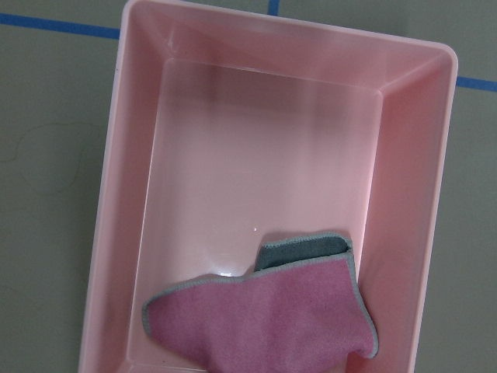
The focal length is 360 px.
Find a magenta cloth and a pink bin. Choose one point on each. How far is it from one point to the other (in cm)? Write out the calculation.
Magenta cloth: at (292, 318), depth ≈ 33.6 cm
Pink bin: at (261, 128), depth ≈ 35.8 cm
Gap in the image plane ≈ 18.3 cm
Depth gap = 35.8 - 33.6 = 2.2 cm
Distance = √(gap in the image plane² + depth gap²) = √(18.3² + 2.2²) = 18.4 cm
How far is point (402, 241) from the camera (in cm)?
30.2
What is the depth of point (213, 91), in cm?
35.4
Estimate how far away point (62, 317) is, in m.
0.355
